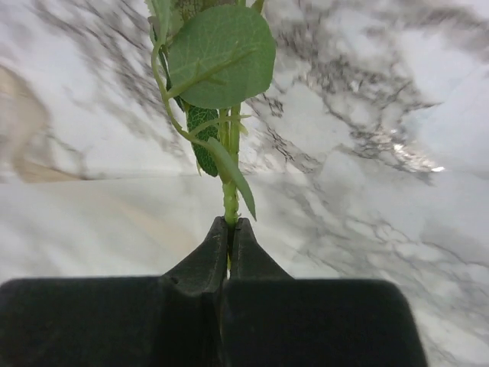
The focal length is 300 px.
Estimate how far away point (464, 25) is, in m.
0.191
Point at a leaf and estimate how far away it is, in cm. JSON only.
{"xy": [223, 34], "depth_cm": 9.5}
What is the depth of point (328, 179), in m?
0.236
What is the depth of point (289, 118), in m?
0.231
